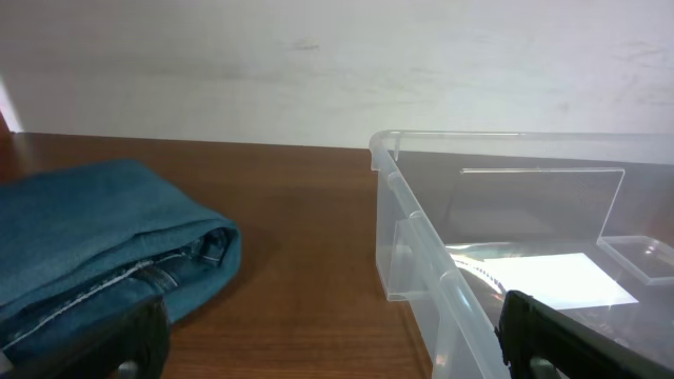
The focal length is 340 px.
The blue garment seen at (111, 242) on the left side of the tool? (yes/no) yes
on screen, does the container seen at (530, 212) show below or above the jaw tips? above
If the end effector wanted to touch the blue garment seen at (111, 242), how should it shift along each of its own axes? left by 18.2 cm, down by 8.6 cm, forward by 15.5 cm
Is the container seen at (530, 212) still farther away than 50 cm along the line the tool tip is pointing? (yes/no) no
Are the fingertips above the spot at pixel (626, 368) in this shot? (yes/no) yes
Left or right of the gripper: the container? right
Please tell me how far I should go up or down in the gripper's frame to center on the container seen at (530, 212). down by 11.8 cm
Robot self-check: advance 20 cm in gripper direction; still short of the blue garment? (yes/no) no
